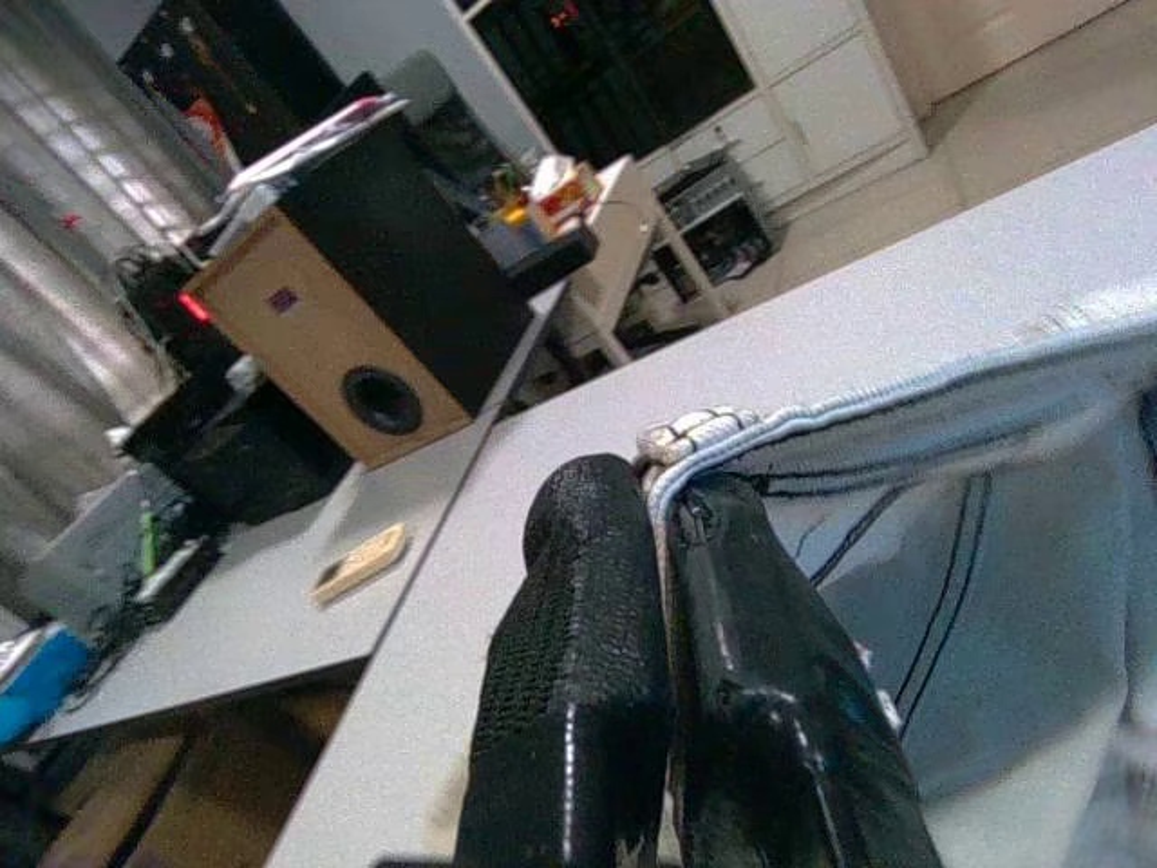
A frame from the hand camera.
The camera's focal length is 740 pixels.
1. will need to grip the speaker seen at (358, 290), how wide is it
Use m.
About 0.33 metres across.
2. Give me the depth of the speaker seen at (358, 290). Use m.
0.83 metres.
